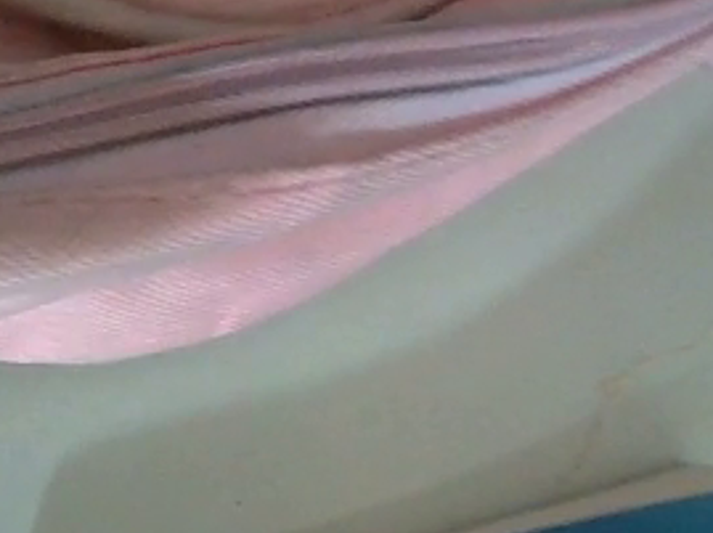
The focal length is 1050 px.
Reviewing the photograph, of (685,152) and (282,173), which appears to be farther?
(685,152)

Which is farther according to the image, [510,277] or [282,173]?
[510,277]

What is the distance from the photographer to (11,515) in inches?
6.45

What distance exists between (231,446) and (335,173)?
0.197 feet

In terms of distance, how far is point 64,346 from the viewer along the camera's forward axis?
147 millimetres

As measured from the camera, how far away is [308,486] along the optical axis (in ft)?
0.593

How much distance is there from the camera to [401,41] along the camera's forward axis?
13.5cm

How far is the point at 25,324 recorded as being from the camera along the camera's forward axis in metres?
0.139

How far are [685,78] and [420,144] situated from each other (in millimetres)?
97

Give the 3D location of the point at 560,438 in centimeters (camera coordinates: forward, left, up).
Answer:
(19.8, -3.8, -3.2)

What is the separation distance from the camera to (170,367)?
6.83 inches

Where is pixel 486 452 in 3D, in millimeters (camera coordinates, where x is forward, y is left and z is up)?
(193, -23, -33)

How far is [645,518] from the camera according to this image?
0.184 meters

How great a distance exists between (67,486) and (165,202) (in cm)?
5.9

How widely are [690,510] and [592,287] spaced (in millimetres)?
44

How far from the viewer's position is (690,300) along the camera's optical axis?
0.692ft

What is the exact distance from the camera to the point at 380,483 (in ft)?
0.608

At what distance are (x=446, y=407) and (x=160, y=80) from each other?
0.088 metres

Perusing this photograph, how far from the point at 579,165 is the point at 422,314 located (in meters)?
0.045

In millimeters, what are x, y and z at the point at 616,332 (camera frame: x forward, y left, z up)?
(204, -50, -13)
